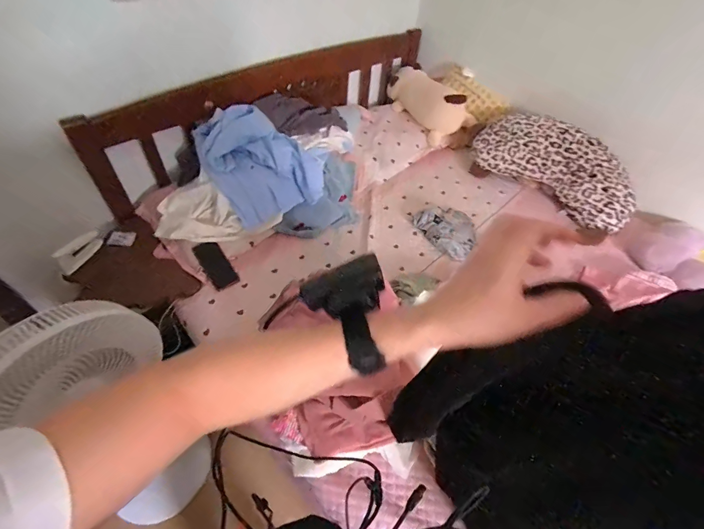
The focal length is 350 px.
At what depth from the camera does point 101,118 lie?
39.46 inches

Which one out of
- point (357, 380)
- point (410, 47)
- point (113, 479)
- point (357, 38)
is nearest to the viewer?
point (113, 479)

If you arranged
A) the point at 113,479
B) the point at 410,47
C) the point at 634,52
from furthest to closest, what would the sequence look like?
1. the point at 410,47
2. the point at 634,52
3. the point at 113,479

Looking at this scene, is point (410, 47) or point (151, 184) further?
point (410, 47)

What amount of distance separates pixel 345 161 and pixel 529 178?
2.587ft

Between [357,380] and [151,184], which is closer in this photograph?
[357,380]

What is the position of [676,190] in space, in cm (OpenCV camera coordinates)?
(121.7, -27.8, 132.3)

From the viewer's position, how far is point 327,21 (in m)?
1.447

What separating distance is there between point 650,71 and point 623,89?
88 millimetres

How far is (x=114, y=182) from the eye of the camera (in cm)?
118.4

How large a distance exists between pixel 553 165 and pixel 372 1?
1027 millimetres

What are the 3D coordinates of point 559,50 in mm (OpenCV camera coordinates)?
(838, -862, 1424)

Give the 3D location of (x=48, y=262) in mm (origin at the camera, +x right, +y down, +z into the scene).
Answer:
(-914, -5, 1064)

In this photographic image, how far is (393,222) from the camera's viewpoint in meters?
1.309

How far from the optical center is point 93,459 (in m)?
0.217

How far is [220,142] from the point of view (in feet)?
3.579

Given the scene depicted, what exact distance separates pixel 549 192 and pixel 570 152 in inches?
6.62

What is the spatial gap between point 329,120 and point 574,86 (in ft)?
3.348

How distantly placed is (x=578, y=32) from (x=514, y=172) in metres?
0.567

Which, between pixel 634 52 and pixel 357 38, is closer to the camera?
pixel 634 52

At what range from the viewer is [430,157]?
159.2cm

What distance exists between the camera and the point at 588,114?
4.832ft

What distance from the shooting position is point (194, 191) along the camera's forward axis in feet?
3.637
